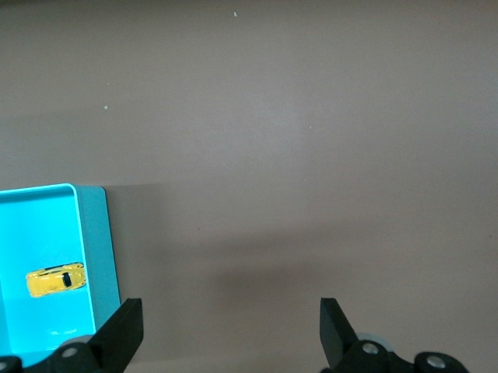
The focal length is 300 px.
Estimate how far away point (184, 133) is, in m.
0.539
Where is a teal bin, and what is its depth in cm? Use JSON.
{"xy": [54, 225], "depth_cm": 55.8}
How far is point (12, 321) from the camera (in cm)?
57.3
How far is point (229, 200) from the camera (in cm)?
54.5
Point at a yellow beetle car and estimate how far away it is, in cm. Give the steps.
Location: (50, 280)
Opposite edges: (53, 266), (58, 291)
Apparent size = √((58 - 53)² + (291 - 266)²) = 25 px
Real size ≈ 4.7 cm
Distance = focal length × real size / apparent size = 300 × 4.7 / 25 = 56.4 cm
